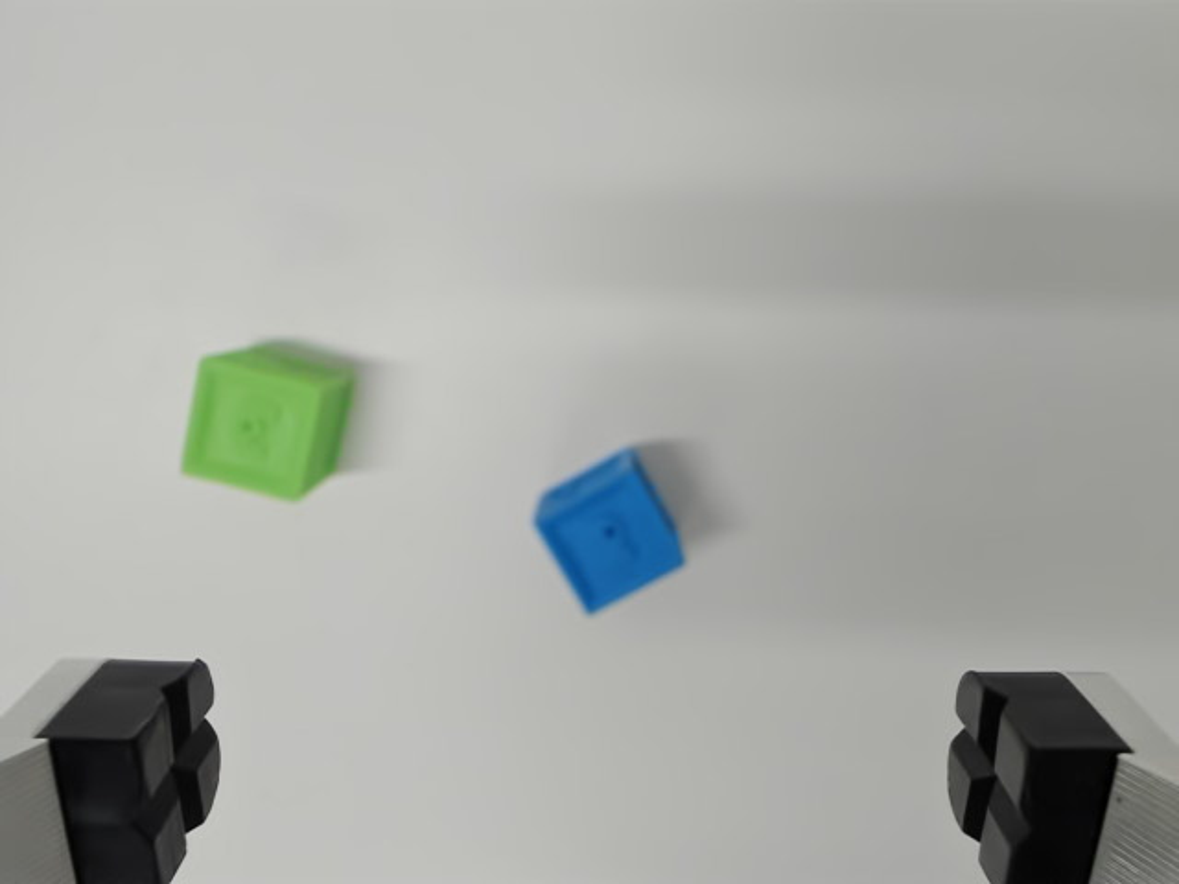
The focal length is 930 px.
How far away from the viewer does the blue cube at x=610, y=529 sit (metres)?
0.428

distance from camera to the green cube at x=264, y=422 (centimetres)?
42.5

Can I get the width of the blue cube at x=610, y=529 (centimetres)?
5.6

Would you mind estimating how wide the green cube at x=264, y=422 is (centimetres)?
7.6

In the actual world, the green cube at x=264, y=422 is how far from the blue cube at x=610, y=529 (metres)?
0.165

